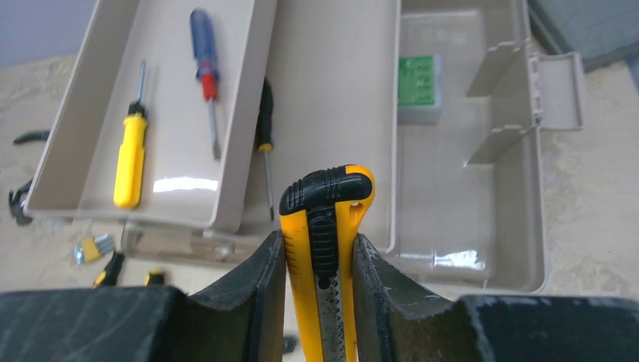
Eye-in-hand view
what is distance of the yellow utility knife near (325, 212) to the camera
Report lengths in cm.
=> 12.0
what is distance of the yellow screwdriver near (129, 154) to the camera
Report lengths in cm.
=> 28.1
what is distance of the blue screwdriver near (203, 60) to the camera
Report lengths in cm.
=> 29.5
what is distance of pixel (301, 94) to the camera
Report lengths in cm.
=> 35.7
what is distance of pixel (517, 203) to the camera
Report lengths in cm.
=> 34.2
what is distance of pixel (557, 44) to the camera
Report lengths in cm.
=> 42.3
